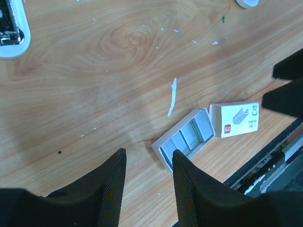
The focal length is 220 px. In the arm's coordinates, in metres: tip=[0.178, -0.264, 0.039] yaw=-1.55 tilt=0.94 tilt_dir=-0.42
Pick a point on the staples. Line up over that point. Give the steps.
Staples: pixel (186, 138)
Spot straight below the gripper: (128, 146)
Gap right in the image: about 0.052 m
Gap up in the image: about 0.005 m
Image right, in the arm's axes = (cos(yaw), sin(yaw)) = (cos(-1.55), sin(-1.55)) = (0.021, -1.000)
Image up, in the arm's axes = (-sin(yaw), cos(yaw)) = (1.000, 0.021)
Move = gap right * image right + gap up * image up = 0.052 * (0.021, -1.000) + 0.005 * (1.000, 0.021) = (0.006, -0.052) m
New position = tip + move = (0.178, -0.264) + (0.006, -0.052) = (0.184, -0.316) m
Length of the move = sqrt(0.006^2 + (-0.052)^2) = 0.052 m
Already lined up (within 0.02 m)? 0.052 >= 0.02, so no
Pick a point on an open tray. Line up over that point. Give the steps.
Open tray: pixel (158, 149)
Spot straight below the gripper: (128, 146)
Gap right in the image: about 0.022 m
Gap up in the image: about -0.002 m
Image right, in the arm's axes = (cos(yaw), sin(yaw)) = (cos(-1.55), sin(-1.55)) = (0.021, -1.000)
Image up, in the arm's axes = (-sin(yaw), cos(yaw)) = (1.000, 0.021)
Move = gap right * image right + gap up * image up = 0.022 * (0.021, -1.000) + (-0.002) * (1.000, 0.021) = (-0.002, -0.022) m
New position = tip + move = (0.178, -0.264) + (-0.002, -0.022) = (0.176, -0.286) m
Length of the move = sqrt((-0.002)^2 + (-0.022)^2) = 0.022 m
Already lined up (within 0.02 m)? 0.022 >= 0.02, so no
